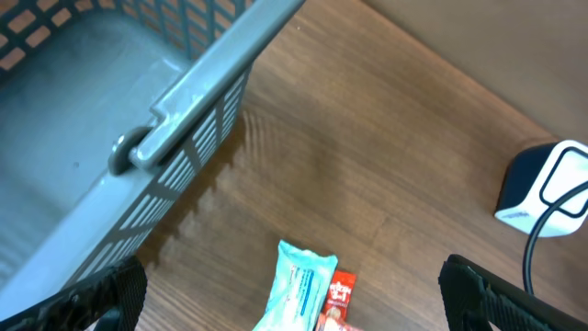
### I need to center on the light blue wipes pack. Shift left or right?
right

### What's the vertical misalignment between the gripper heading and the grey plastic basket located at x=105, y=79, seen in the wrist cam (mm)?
up by 8 mm

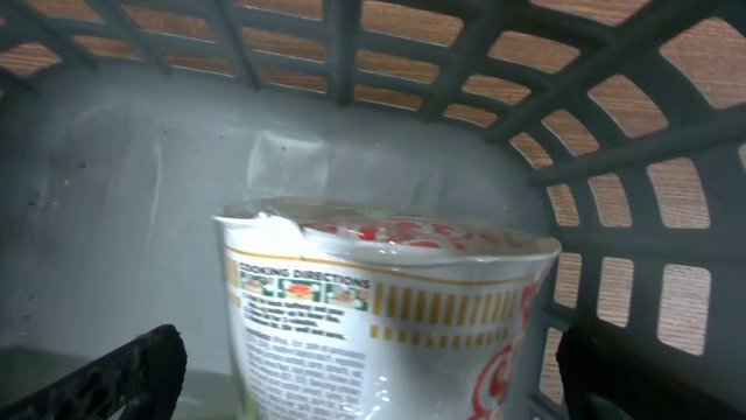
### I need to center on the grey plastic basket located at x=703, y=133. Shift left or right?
right

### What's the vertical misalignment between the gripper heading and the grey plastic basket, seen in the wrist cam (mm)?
up by 51 mm

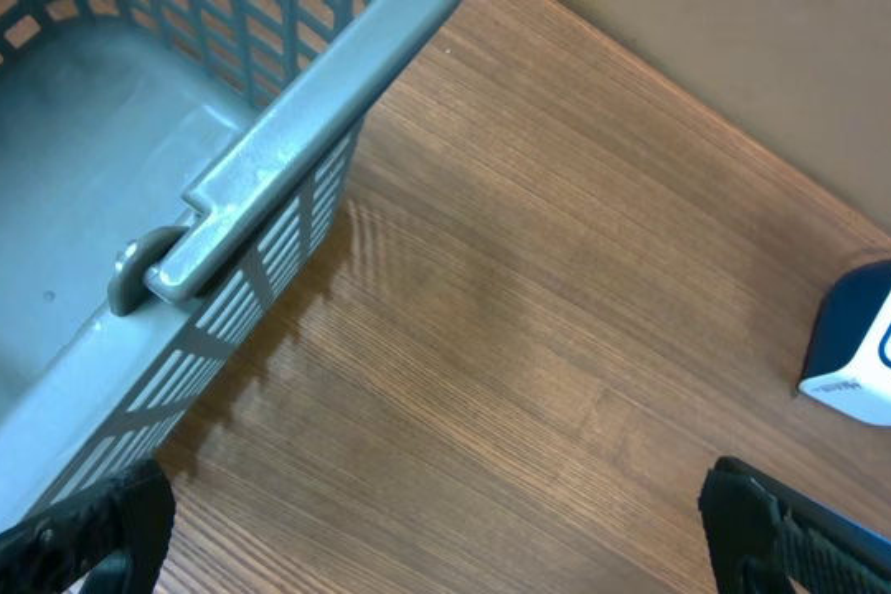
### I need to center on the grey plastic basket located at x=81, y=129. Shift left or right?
left

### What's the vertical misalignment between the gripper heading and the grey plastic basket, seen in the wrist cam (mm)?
up by 17 mm

